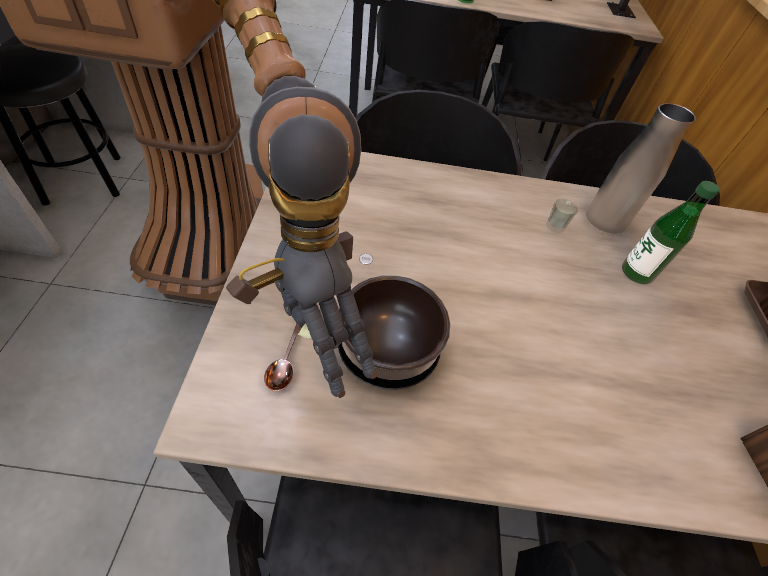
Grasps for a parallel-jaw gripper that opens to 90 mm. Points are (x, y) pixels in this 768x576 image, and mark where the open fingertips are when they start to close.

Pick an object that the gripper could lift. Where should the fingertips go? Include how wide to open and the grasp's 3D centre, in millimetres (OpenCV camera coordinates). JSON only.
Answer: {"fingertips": [[680, 192], [709, 212]], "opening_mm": 54, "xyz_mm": [508, -139, 728]}

